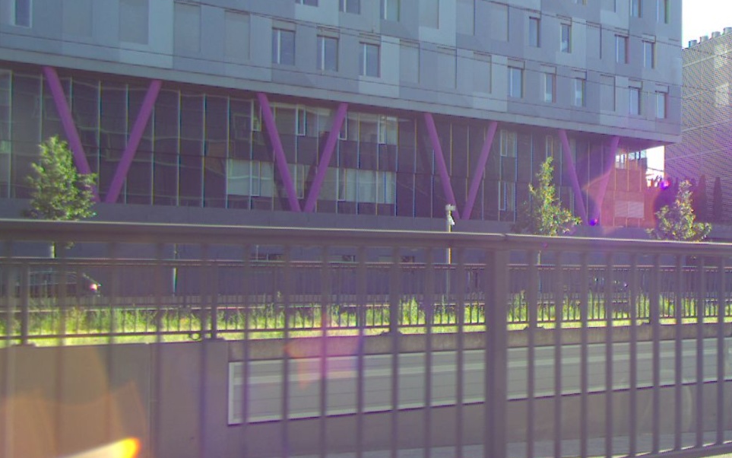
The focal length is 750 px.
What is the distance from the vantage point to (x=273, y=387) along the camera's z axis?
10.3 metres

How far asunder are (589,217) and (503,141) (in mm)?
8529

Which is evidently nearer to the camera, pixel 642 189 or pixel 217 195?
pixel 217 195

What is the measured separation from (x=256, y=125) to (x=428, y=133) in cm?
1099

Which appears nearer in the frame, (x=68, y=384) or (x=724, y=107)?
(x=68, y=384)

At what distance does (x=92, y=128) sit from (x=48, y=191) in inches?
488

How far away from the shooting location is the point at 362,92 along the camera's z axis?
161 ft

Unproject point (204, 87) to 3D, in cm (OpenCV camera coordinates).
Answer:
(-918, -794, 4703)

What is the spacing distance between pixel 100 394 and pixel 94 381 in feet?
0.55

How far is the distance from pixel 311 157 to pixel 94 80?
12413mm

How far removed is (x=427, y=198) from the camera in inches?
2048

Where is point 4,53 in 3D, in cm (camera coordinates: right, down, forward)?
(-1796, -851, 4290)

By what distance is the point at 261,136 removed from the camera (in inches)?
1891

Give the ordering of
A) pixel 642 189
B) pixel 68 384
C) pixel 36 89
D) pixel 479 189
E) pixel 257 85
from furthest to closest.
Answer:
pixel 642 189 → pixel 479 189 → pixel 257 85 → pixel 36 89 → pixel 68 384

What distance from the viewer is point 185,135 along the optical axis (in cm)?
4665

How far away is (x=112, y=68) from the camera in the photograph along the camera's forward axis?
44839 millimetres

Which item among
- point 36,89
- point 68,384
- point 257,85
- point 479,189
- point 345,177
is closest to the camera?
point 68,384

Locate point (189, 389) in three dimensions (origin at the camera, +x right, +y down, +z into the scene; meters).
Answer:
(-2.15, 1.94, 9.96)

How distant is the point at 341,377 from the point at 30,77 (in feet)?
127

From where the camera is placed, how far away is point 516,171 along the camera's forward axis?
54.9 metres

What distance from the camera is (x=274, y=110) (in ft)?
176

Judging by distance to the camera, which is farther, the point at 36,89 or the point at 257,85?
the point at 257,85

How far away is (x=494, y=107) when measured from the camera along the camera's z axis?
5214 centimetres
